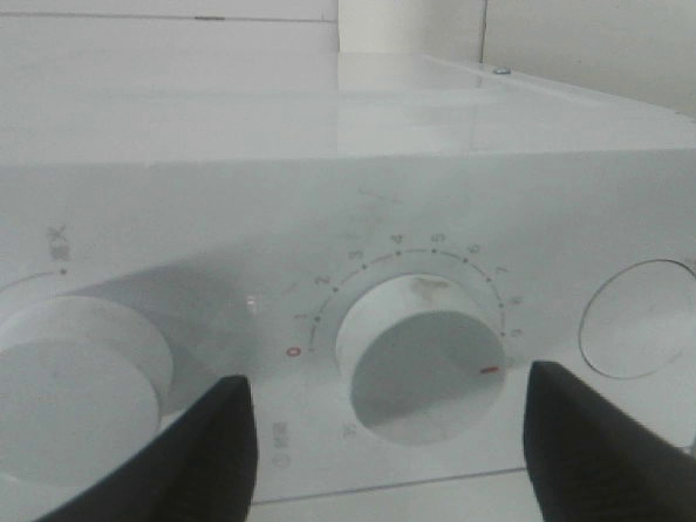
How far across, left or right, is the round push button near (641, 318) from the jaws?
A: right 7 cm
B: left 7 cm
A: right 7 cm
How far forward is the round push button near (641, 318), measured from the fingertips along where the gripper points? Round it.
3 cm
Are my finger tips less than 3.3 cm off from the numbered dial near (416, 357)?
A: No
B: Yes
B: Yes
